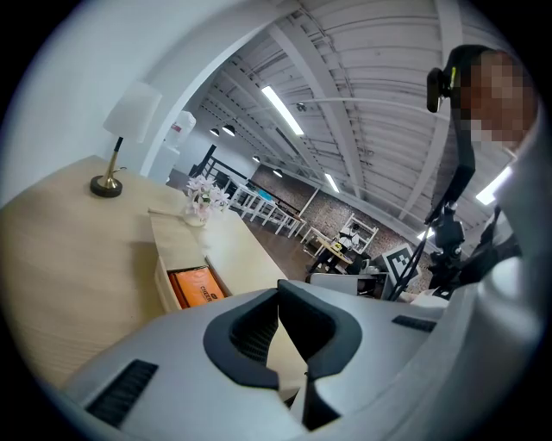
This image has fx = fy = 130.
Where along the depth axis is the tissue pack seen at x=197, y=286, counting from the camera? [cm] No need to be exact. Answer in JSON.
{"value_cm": 21}
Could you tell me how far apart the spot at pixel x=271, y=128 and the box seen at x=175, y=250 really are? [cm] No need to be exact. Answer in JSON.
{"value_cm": 470}
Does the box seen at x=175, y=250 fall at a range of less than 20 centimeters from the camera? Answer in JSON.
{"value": false}
